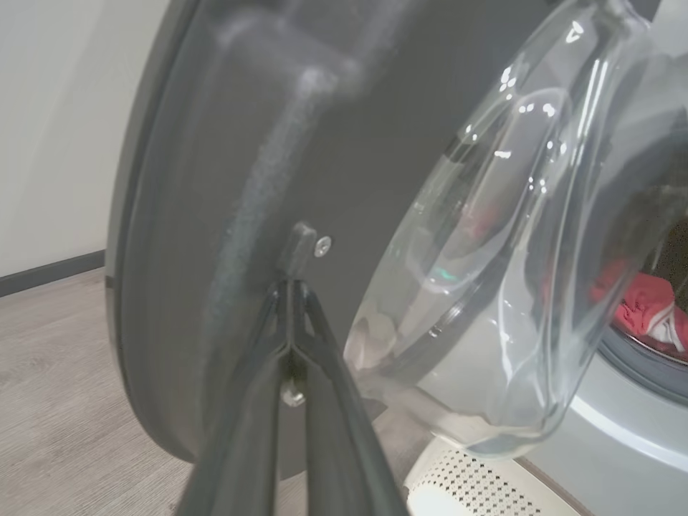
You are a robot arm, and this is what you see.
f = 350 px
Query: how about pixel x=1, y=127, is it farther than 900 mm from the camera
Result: No.
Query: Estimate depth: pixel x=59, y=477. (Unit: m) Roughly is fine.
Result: 0.45 m.
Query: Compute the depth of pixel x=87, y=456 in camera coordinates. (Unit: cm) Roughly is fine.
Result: 48 cm.
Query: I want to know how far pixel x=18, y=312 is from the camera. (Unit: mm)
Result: 655 mm.
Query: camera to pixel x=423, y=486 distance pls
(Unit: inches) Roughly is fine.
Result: 24 in.
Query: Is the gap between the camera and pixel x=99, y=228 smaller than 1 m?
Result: Yes.
